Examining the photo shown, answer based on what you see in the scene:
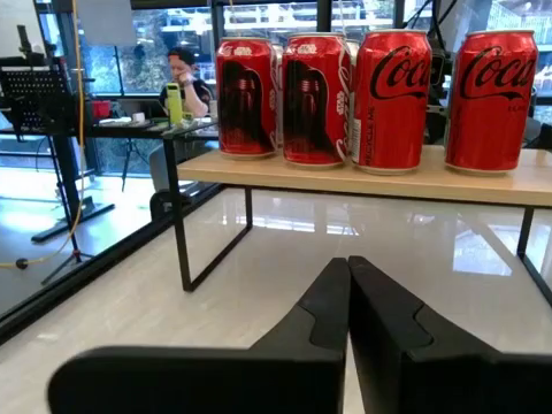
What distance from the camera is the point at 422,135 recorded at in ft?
1.103

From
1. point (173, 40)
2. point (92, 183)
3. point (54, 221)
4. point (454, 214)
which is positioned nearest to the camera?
point (454, 214)

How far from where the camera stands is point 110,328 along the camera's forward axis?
37.4 cm

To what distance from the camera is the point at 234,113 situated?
0.387m

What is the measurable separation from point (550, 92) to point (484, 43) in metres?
3.732

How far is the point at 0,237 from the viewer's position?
8.772ft

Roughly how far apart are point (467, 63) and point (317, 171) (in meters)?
0.160

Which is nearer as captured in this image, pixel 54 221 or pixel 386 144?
pixel 386 144

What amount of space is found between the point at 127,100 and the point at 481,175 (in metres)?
2.557

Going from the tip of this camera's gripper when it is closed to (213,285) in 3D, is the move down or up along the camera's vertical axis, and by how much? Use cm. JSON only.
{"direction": "down", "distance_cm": 7.3}

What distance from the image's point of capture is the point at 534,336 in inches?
13.09

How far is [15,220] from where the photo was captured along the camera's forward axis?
117.03 inches

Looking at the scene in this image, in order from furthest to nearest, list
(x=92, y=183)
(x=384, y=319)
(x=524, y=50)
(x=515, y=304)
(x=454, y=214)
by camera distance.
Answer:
(x=92, y=183), (x=454, y=214), (x=515, y=304), (x=524, y=50), (x=384, y=319)

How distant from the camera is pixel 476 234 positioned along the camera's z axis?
21.89 inches

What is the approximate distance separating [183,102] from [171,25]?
4.030 feet

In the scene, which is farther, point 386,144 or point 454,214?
point 454,214

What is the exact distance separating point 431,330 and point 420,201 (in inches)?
26.62

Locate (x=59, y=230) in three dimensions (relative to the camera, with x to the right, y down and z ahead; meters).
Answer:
(-1.538, 0.168, 2.736)

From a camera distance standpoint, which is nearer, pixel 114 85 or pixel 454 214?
pixel 454 214

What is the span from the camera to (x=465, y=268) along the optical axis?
45.9 centimetres

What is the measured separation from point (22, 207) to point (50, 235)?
2.647 ft

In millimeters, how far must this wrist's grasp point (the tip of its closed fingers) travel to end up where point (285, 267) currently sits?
374

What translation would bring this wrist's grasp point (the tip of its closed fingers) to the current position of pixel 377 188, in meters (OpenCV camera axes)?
(0.073, -0.037, 0.216)

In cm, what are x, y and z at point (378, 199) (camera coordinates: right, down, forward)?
(20.2, -1.5, 71.9)

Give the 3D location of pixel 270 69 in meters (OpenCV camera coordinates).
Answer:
(-0.005, -0.138, 0.377)

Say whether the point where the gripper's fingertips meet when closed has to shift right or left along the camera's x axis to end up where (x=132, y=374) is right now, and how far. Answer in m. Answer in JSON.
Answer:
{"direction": "left", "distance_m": 0.031}

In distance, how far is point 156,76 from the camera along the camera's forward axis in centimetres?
338.0
